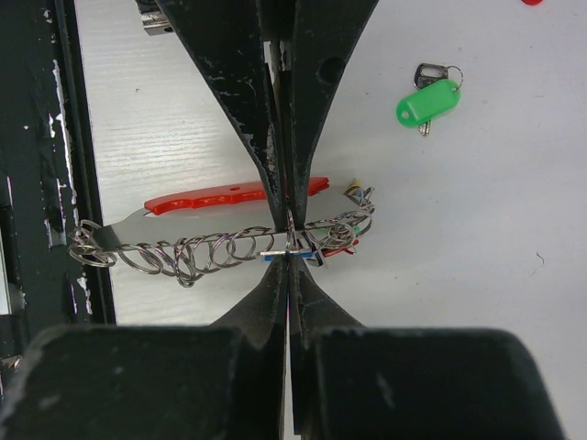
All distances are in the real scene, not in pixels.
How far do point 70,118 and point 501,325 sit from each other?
13.07 inches

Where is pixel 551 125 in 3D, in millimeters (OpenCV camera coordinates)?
(195, -73, 268)

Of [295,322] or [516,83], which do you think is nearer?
[295,322]

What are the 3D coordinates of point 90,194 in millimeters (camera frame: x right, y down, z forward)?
(-133, -17, 233)

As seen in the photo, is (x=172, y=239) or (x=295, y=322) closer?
(x=295, y=322)

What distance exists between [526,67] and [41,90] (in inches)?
13.48

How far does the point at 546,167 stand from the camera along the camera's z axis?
0.266 m

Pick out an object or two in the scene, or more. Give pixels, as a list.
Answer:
- blue key (305, 256)
- keyring (428, 104)

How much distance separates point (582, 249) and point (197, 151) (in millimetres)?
292

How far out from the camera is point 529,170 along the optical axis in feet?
0.869

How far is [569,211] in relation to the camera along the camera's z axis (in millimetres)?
267

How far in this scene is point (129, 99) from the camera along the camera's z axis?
0.238 m

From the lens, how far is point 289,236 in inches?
5.99

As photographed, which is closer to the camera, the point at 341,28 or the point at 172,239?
the point at 341,28

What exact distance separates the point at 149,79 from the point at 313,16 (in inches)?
7.70

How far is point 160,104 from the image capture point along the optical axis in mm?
240

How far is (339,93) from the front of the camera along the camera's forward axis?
0.252 meters

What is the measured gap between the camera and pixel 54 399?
0.100 feet
